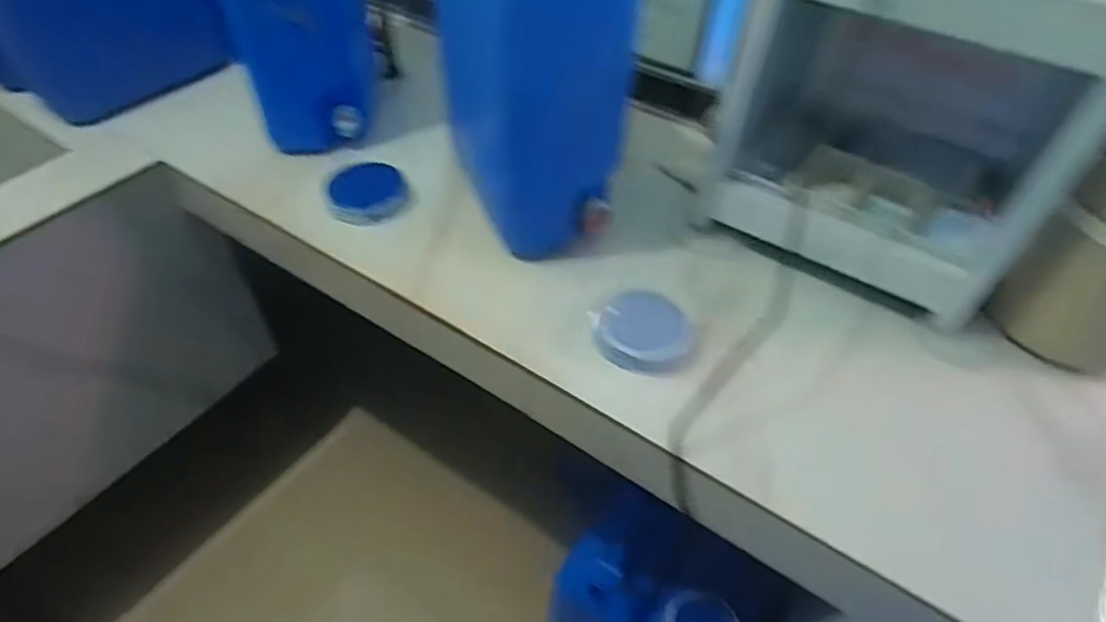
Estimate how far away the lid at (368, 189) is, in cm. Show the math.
Edges: (325, 192), (410, 192)
True size ≈ 12.4 cm
Size in pixels = 410 − 325 = 85 px
Focal length ≈ 620 px
Distance = focal length × true size / size in pixels = 620 × 12.4 / 85 = 90.4 cm
